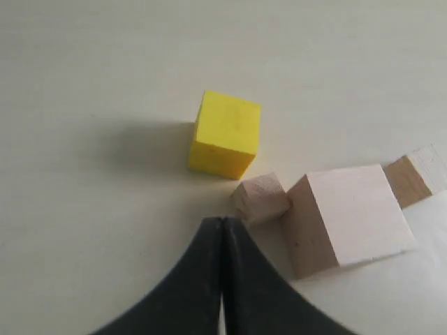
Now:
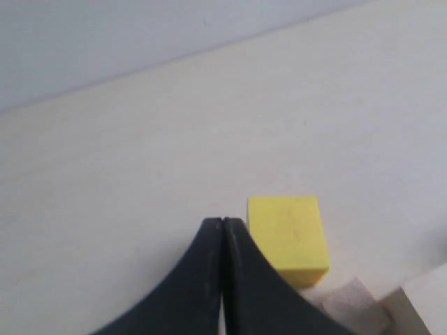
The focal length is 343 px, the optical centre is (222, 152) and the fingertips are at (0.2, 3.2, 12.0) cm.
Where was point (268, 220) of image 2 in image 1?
[217, 111]
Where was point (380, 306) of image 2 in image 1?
[285, 195]
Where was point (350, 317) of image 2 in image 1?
[261, 195]
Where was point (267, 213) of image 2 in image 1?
[217, 106]
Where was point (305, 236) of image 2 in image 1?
[243, 129]
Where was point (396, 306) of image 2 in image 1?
[298, 192]
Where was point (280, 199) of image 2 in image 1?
[231, 100]
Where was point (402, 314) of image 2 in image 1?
[301, 199]
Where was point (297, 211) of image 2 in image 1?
[243, 111]
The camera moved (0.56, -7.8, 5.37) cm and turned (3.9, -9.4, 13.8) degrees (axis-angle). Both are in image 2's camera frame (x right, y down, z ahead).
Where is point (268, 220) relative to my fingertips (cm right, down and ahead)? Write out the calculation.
Match in image 1: (217, 111)
Lens distortion: small
With the camera's turn undone = (217, 111) rotated by (-3.9, 9.4, -13.8) degrees = (266, 130)
Parallax in y = 130 - 220 = -90 px
Pixels from centre = 130 - 152 = -22 px
Depth = (focal length * move down - pixels from centre * move ahead) / parallax = (343 * (-7.8) - (-22) * 5.37) / (-90) = (-2675.4 - (-118.14)) / (-90) = -2557.26 / (-90) = 28.4 cm
Right of the camera = (x - centre x) * depth / focal length = (268 - 222) * 28.4 / 343 = 3.8 cm
Down from the camera = (y - centre y) * depth / focal length = (220 - 152) * 28.4 / 343 = 5.6 cm
From the fingertips = (right, down, depth) - fingertips = (3.8, 5.6, 28.4) - (0.2, 3.2, 12.0) = (3.6, 2.4, 16.4) cm
Between the fingers? no
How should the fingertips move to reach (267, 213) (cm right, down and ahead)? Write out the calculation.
Match in image 1: (217, 106)
Lens distortion: small
With the camera's turn undone = (217, 106) rotated by (-3.9, 9.4, -13.8) degrees = (265, 125)
Parallax in y = 125 - 213 = -88 px
Pixels from centre = 125 - 152 = -27 px
Depth = (focal length * move down - pixels from centre * move ahead) / parallax = (343 * (-7.8) - (-27) * 5.37) / (-88) = (-2675.4 - (-144.99)) / (-88) = -2530.41 / (-88) = 28.8 cm
Right of the camera = (x - centre x) * depth / focal length = (267 - 222) * 28.8 / 343 = 3.8 cm
Down from the camera = (y - centre y) * depth / focal length = (213 - 152) * 28.8 / 343 = 5.1 cm
From the fingertips = (right, down, depth) - fingertips = (3.8, 5.1, 28.8) - (0.2, 3.2, 12.0) = (3.6, 1.9, 16.8) cm
Between the fingers? no
